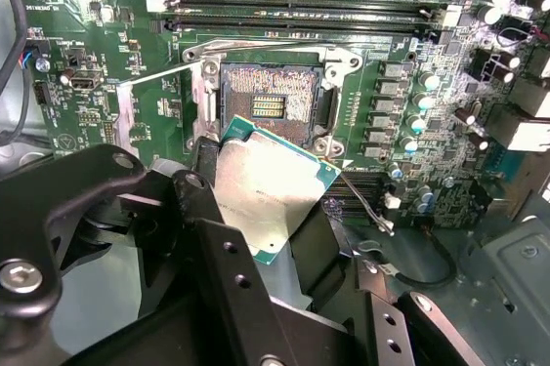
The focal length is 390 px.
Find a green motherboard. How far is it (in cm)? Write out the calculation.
Position in the image: (384, 74)
Edges: (38, 101), (516, 101)
Span in pixels = 516 - 38 = 478 px
True span ≈ 28.7 cm
Depth = focal length · true span / span in pixels = 390 · 28.7 / 478 = 23.4 cm
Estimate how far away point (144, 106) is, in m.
0.241
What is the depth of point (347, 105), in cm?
23.6
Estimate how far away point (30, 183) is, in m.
0.083
